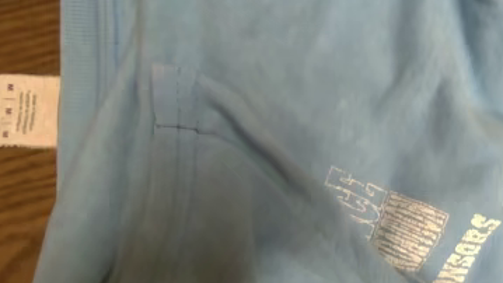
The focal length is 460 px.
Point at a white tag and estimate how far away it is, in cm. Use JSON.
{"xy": [25, 95], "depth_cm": 16.5}
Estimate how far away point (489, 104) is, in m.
0.173
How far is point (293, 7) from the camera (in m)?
0.171
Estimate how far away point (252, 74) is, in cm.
16.7
